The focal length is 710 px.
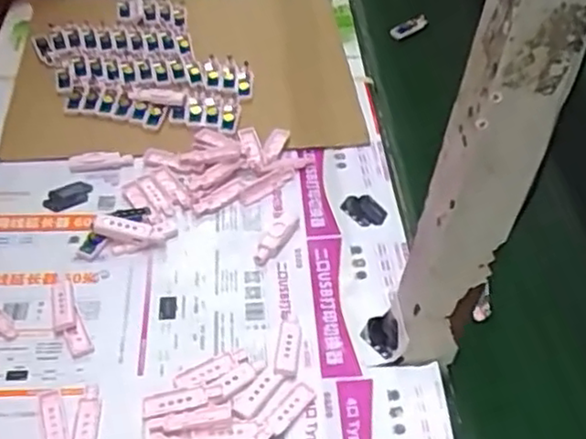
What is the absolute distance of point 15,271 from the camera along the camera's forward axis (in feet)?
1.821

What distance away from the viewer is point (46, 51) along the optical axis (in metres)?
0.770

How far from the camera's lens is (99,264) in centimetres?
55.8

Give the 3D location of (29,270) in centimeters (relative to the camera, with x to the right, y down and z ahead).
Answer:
(-21.0, 4.1, 55.8)

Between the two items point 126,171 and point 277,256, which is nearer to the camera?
point 277,256

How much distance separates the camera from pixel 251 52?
91.1cm

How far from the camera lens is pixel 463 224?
398 mm

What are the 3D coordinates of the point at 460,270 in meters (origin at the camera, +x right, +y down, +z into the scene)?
(0.100, 0.031, 0.424)

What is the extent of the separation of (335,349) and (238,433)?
0.096 meters

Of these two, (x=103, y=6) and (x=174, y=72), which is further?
(x=103, y=6)

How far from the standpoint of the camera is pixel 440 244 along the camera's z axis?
0.417 metres

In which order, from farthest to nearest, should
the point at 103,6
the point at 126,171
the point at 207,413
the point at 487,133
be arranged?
the point at 103,6 → the point at 126,171 → the point at 207,413 → the point at 487,133

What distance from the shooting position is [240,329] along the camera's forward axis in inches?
20.59

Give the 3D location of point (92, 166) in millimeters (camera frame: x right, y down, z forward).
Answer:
(-183, -48, 643)

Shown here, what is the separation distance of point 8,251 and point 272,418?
0.264m

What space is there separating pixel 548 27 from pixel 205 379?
313mm

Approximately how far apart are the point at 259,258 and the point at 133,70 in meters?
0.298

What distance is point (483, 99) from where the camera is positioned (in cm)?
34.3

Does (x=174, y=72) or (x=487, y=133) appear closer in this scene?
(x=487, y=133)

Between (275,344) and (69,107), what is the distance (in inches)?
13.69

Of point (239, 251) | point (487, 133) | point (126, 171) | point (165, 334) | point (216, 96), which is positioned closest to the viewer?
point (487, 133)

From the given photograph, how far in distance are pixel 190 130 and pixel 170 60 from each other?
0.127 meters

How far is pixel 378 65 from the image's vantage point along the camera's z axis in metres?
0.872
